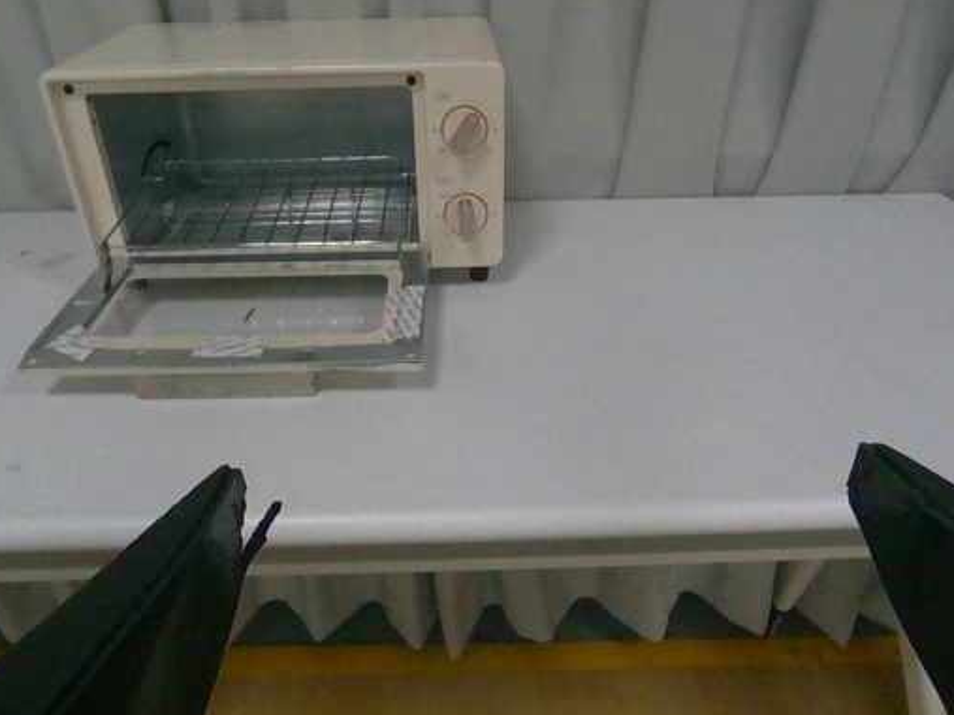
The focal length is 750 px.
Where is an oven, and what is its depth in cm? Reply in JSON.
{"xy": [275, 179], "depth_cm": 78.2}
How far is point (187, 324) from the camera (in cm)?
60.2
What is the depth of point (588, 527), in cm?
44.0
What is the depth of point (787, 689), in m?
1.014
